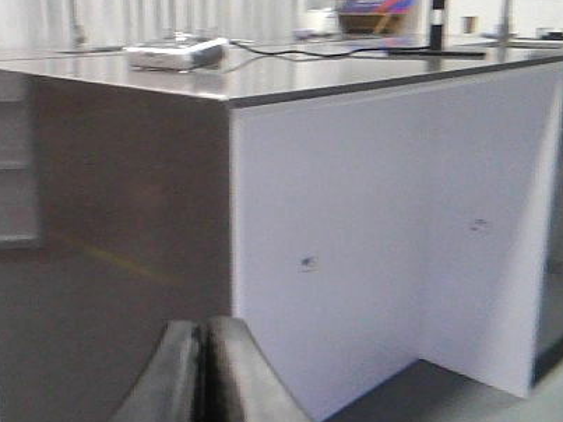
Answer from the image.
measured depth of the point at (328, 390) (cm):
174
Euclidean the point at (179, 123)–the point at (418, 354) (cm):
138
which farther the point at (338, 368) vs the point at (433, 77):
point at (338, 368)
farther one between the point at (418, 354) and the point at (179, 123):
point at (418, 354)
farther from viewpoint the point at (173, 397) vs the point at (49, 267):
point at (49, 267)
